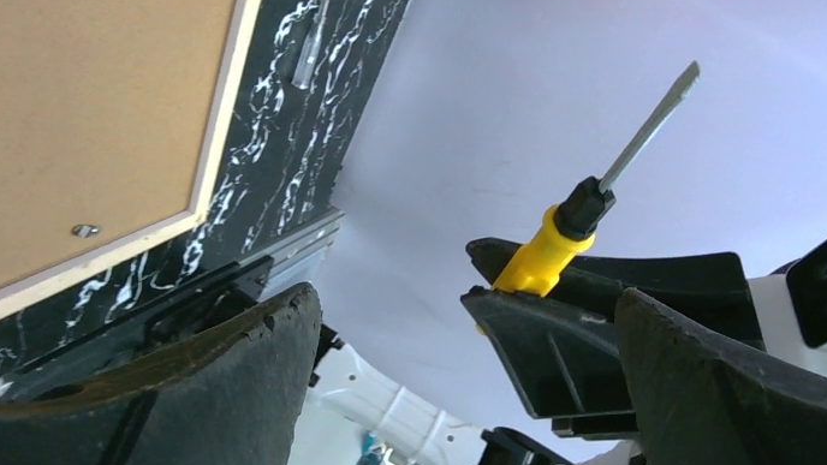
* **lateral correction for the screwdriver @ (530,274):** right
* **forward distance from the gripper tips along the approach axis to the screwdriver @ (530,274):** 0.026 m
